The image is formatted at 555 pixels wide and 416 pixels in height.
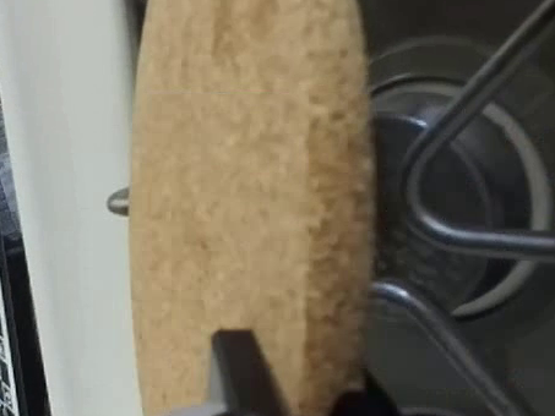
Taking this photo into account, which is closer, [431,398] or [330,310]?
[330,310]

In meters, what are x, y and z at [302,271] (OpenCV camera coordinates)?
(0.004, 0.010, 0.148)

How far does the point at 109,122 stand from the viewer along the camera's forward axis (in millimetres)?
357

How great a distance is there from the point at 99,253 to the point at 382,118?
5.79 inches

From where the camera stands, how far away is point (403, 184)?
0.257 m

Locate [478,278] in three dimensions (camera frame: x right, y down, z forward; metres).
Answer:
(0.058, 0.021, 0.277)

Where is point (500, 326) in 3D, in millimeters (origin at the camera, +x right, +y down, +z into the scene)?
(66, 36, 284)

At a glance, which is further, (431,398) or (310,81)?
(431,398)

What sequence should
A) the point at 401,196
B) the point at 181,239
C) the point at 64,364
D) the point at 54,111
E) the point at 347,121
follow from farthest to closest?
the point at 64,364 → the point at 54,111 → the point at 401,196 → the point at 181,239 → the point at 347,121

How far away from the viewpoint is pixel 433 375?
0.281 m

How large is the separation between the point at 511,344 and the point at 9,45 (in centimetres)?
22.8

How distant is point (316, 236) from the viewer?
5.74 inches

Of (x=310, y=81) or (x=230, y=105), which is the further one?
(x=230, y=105)

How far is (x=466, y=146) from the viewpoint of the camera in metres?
0.276

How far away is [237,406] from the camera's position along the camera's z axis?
13.5 cm

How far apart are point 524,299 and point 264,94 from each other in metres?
0.144

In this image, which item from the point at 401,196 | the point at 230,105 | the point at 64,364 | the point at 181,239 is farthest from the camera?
the point at 64,364

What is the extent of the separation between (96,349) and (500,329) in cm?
17.9

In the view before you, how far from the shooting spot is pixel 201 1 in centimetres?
19.6

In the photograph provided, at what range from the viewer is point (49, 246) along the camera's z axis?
0.385 m

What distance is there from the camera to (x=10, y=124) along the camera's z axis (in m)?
0.380

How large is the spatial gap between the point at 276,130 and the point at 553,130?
5.20 inches

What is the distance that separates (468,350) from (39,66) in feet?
0.687
